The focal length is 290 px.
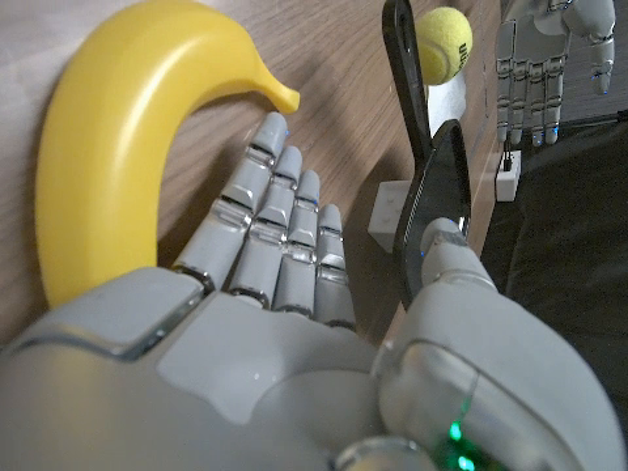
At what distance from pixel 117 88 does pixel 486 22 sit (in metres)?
0.75

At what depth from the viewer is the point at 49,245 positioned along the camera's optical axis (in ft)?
0.31

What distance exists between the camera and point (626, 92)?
4.901ft

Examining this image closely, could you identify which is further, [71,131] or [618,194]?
[618,194]

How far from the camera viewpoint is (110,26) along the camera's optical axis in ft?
0.35

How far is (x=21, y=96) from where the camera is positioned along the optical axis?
0.341ft

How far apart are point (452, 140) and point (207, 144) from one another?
0.770ft

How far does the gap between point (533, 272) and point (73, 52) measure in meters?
0.79

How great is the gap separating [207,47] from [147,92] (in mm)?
35

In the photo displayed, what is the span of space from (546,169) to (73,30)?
3.421ft

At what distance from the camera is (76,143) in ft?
0.31

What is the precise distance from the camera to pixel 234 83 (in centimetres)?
14.5

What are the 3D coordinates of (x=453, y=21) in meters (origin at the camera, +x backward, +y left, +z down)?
(-0.271, -0.129, -0.182)

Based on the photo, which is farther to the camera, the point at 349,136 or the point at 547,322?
the point at 547,322

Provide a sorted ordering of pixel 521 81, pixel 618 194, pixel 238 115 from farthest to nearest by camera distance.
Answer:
pixel 618 194 > pixel 521 81 > pixel 238 115

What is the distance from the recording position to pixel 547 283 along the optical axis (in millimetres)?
601

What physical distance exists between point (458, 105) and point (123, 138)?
0.51m

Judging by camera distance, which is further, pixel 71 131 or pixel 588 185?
pixel 588 185

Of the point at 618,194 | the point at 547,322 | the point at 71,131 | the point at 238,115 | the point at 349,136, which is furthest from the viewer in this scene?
the point at 618,194

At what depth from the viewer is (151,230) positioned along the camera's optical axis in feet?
0.36

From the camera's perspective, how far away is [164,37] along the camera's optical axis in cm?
11.2

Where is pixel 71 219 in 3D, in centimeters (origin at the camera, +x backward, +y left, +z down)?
(-9.4, 7.7, -0.5)

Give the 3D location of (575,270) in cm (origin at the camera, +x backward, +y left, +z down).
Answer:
(-59.8, -54.9, 6.8)
